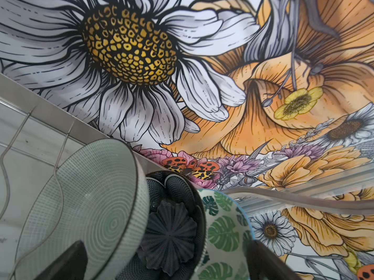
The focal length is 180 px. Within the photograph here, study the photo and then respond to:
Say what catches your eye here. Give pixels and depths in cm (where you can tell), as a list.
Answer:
- green-leaf bowl (223, 233): 24.5 cm
- pale teal bowl (97, 201)
- navy petal bowl (170, 236): 19.9 cm

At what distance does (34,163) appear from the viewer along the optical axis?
6.78 inches

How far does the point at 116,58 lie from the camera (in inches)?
7.94

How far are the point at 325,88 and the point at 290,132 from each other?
89mm

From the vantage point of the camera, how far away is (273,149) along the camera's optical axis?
388 mm

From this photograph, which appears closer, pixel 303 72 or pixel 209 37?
pixel 209 37

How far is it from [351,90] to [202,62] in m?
0.232

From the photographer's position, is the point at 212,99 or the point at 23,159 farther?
the point at 212,99

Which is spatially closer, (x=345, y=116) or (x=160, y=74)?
(x=160, y=74)

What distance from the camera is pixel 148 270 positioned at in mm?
174

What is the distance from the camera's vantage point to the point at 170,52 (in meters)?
0.207

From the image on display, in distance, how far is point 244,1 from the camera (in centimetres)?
18.4

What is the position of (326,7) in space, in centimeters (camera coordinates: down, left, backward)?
(-12.4, -13.7, -20.2)

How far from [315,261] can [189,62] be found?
0.564 m

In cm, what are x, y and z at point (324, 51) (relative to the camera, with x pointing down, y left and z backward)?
(-9.9, -16.1, -23.8)

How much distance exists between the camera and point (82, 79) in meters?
0.214

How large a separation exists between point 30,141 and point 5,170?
38mm

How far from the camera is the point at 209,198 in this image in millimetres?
248
